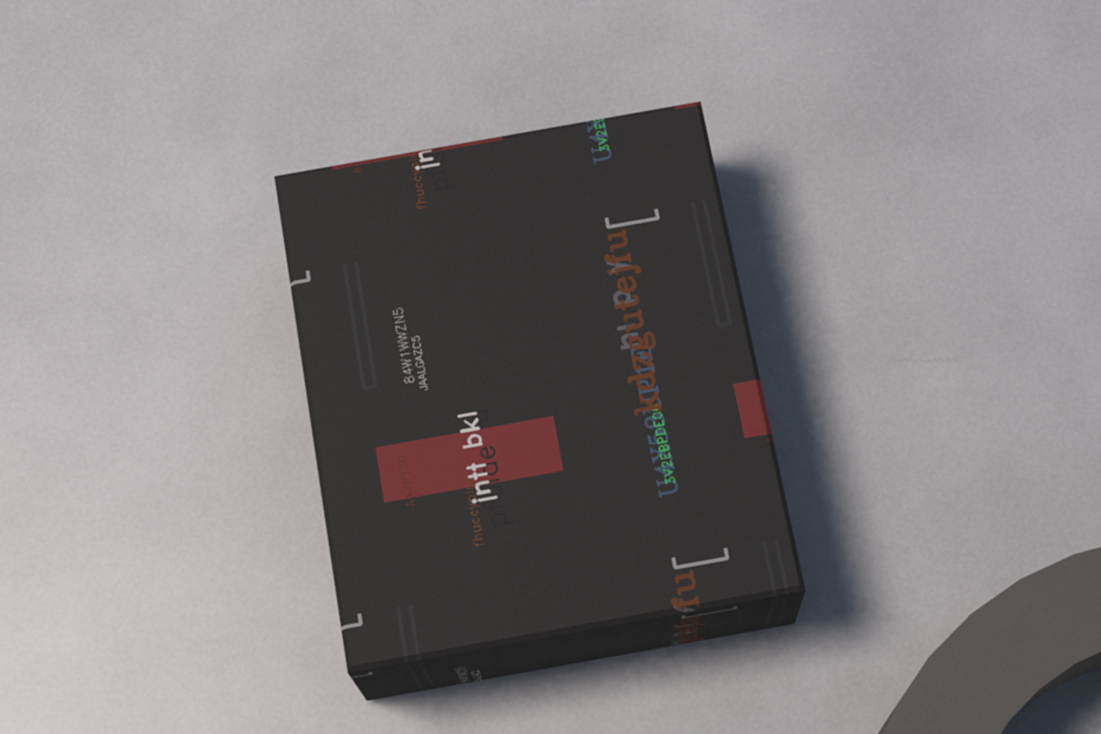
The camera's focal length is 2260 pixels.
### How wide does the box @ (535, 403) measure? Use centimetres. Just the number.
6.9

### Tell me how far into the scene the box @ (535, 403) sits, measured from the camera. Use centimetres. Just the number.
34.7

